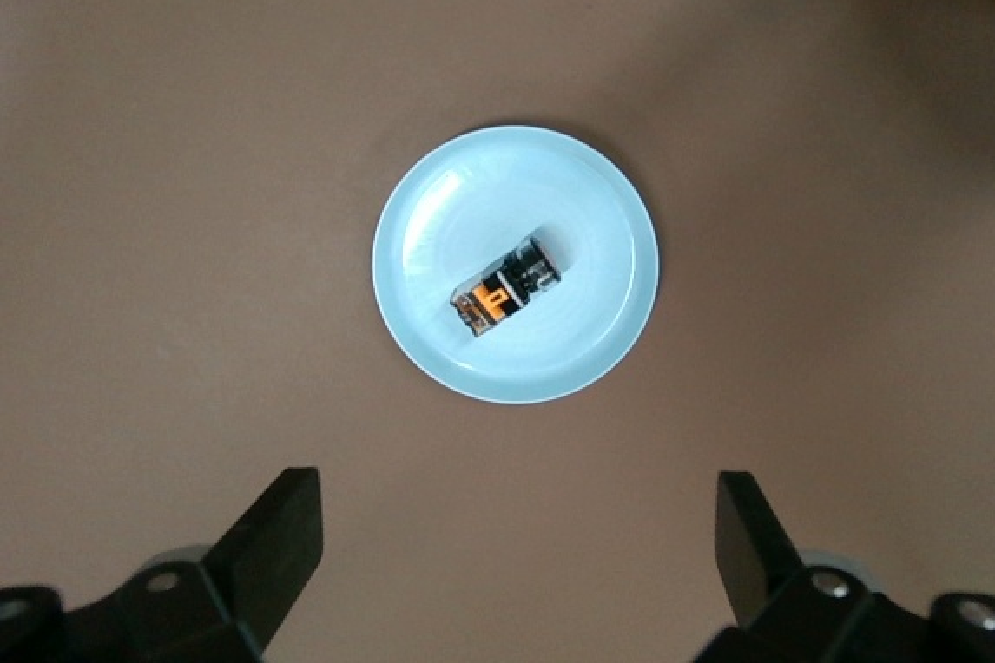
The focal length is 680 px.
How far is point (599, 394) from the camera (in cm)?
47.6
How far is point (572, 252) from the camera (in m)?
0.447
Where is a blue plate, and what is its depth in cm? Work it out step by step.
Position in the image: (495, 186)
Endpoints: (372, 265), (657, 265)
Apparent size = 657 - 372 = 285 px
Physical size: about 18.5 cm
Distance from the camera = focal length * physical size / apparent size = 680 * 18.5 / 285 = 44.1 cm
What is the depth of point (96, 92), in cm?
41.9
